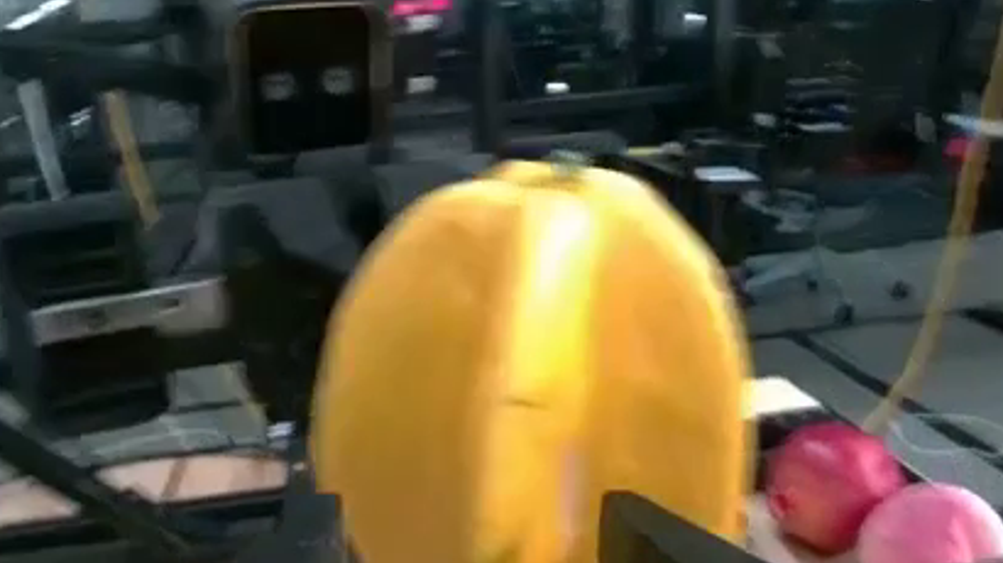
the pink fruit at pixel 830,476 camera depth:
48cm.
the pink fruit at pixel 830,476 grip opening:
8cm.
